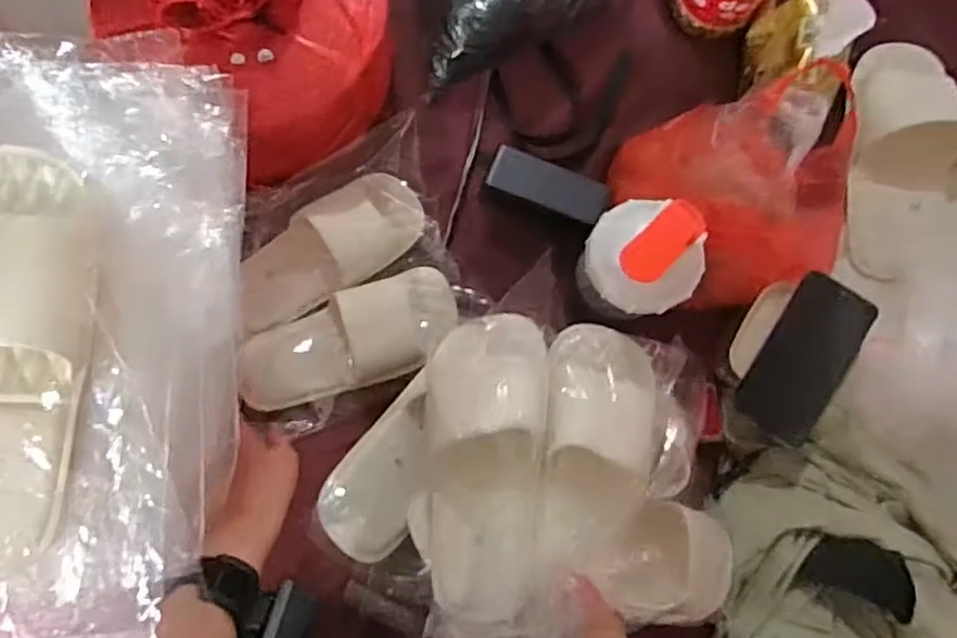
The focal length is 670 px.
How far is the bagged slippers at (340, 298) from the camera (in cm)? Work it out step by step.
Endpoints: (240, 376), (455, 298)
True size ≈ 24.0 cm
Apparent size = sqrt((455 - 240)^2 + (376 - 298)^2) = 229 px
Distance = focal length * true size / apparent size = 670 * 24.0 / 229 = 70.2 cm
